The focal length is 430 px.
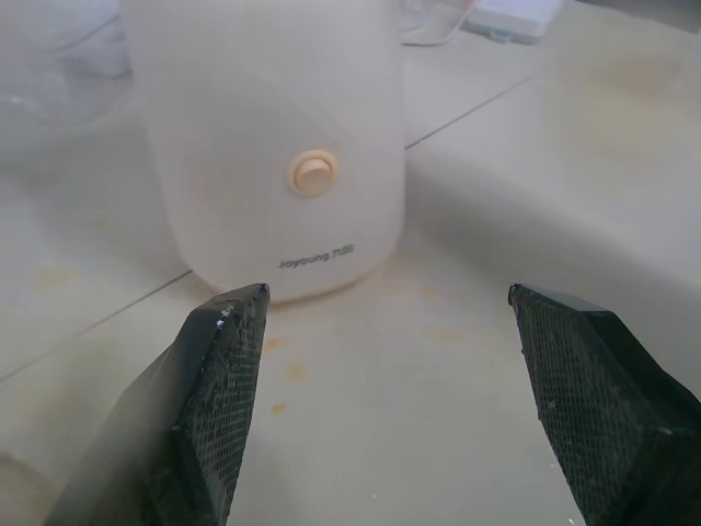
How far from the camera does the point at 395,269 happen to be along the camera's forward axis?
24.1 cm

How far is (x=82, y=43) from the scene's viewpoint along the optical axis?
0.376m

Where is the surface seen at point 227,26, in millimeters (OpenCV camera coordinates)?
(-41, -79, 142)

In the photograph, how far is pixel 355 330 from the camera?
0.209 meters

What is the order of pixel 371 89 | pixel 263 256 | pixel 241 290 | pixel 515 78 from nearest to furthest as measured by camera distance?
pixel 241 290 → pixel 371 89 → pixel 263 256 → pixel 515 78

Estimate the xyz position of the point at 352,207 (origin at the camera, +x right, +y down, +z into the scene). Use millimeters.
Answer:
(1, -26, 196)

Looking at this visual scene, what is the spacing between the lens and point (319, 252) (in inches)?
8.11

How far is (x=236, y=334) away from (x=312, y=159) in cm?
10.9

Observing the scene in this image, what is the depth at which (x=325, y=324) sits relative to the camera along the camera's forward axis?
21.1cm

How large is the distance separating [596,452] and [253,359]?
6.5 cm

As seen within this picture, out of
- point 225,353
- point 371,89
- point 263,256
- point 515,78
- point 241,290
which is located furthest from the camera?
point 515,78

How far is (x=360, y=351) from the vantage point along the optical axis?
0.199 m

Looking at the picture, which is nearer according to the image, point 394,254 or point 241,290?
point 241,290

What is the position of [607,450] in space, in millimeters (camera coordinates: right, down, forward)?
(39, 29, 65)

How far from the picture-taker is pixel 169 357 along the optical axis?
66 mm

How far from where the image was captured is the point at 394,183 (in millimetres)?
209

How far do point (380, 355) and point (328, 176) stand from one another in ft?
0.272

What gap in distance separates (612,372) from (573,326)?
0.012 metres

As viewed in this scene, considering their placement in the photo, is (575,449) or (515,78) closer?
(575,449)

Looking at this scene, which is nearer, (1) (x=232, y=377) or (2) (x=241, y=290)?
(1) (x=232, y=377)

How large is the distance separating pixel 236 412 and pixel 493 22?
0.547 metres

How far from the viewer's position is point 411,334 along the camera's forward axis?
0.206 meters

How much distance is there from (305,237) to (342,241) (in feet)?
0.063
